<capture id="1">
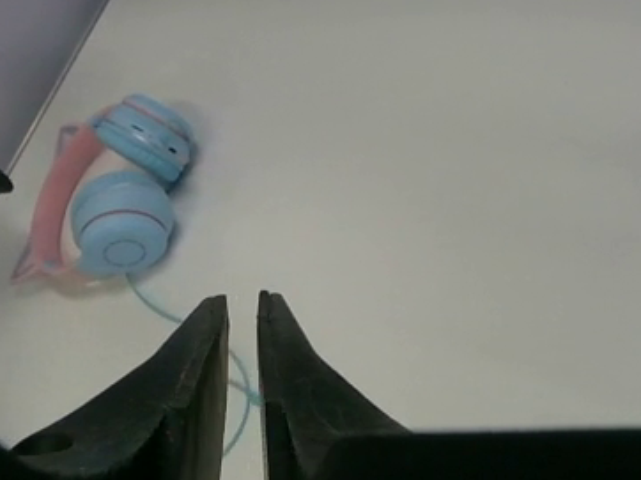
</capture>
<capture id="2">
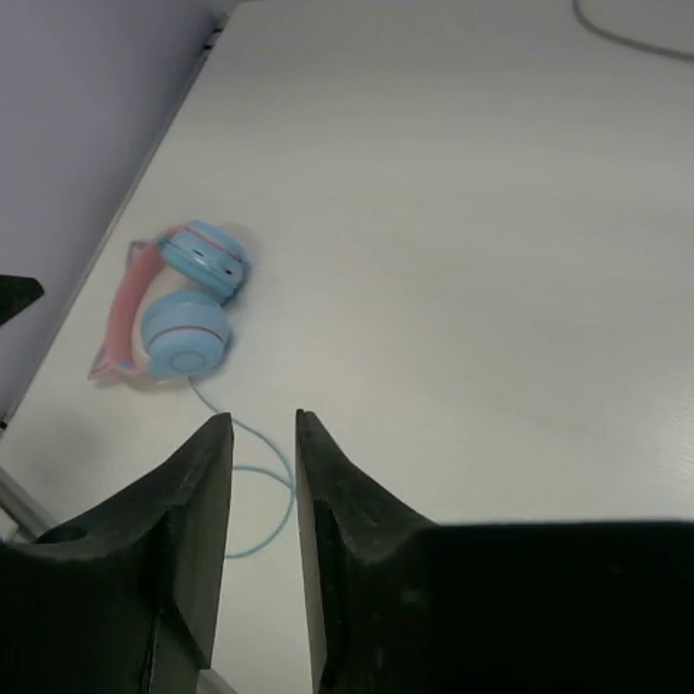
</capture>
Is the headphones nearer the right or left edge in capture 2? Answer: Left.
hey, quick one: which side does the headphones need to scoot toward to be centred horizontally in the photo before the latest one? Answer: Right.
